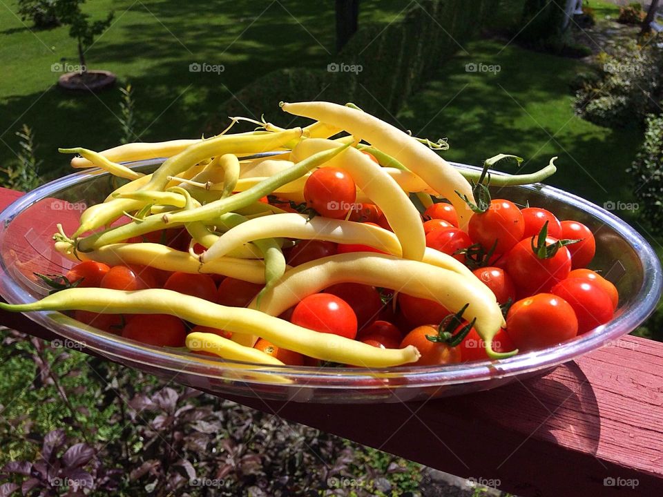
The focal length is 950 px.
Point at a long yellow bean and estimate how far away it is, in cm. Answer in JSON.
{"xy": [392, 279], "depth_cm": 42.5}
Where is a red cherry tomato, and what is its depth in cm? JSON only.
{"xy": [541, 322], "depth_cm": 40.4}
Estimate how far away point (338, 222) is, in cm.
44.4
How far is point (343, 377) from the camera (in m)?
0.37
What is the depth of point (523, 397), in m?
0.40
